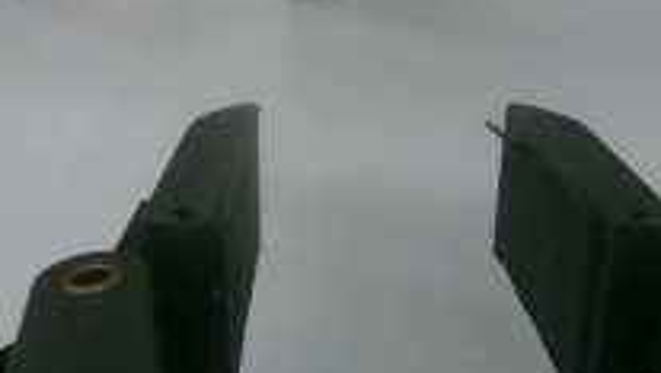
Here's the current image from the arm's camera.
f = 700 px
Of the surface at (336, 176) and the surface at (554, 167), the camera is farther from the surface at (336, 176).
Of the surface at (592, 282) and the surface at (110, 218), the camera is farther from the surface at (110, 218).
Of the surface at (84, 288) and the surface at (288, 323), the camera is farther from the surface at (288, 323).
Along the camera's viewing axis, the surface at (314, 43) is 22 cm out.
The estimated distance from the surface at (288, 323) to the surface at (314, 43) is 10 cm.
